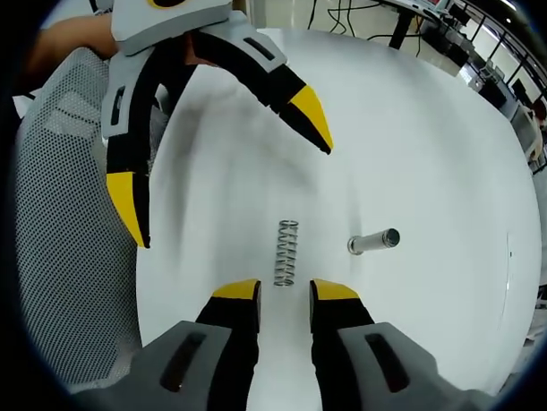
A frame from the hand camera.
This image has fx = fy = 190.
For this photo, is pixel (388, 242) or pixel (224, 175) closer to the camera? Pixel (388, 242)
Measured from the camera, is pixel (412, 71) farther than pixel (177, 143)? Yes
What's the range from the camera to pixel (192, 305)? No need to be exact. About 135mm
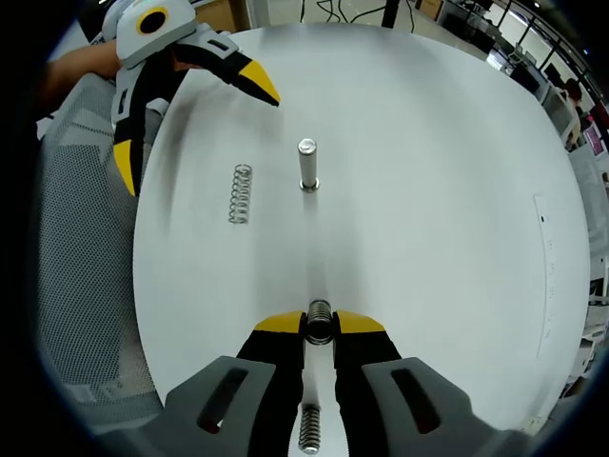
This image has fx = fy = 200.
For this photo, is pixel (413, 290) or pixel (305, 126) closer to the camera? Pixel (413, 290)
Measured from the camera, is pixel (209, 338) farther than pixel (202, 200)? No
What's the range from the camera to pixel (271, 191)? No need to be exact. About 171mm
